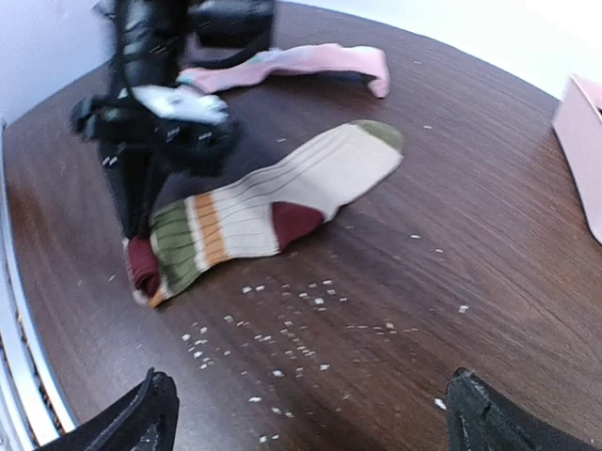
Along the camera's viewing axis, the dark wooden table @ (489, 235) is 23.3 cm out.
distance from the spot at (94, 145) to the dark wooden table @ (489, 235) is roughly 43.5 cm
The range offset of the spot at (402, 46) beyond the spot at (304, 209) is 22.6 cm.
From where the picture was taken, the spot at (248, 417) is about 16.1 cm away.
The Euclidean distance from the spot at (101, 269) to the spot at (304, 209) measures 17.4 cm.
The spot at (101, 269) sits 22.3 cm from the camera.
